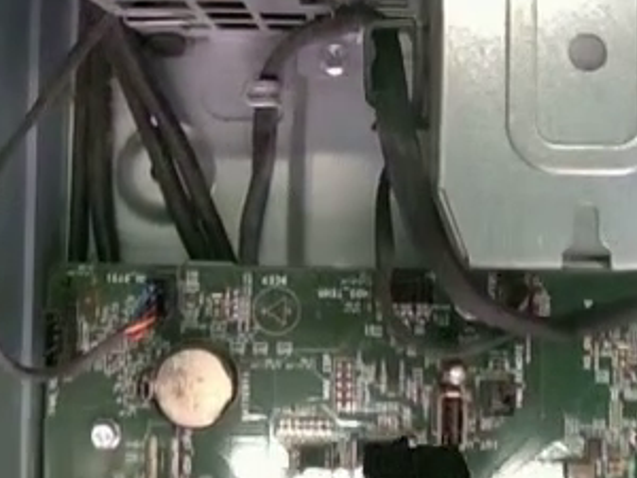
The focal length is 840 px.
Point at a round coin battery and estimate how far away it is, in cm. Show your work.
Position in the image: (196, 383)
Edges: (160, 363), (225, 410)
Size in the image = √((225 − 160)² + (410 − 363)²) = 80 px
Physical size ≈ 2.1 cm
Distance = focal length × physical size / size in the image = 840 × 2.1 / 80 = 22.1 cm
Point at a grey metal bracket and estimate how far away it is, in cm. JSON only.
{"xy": [589, 20], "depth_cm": 14.0}
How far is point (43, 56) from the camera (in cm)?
21.3
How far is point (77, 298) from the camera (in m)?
0.220
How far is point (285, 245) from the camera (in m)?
0.236
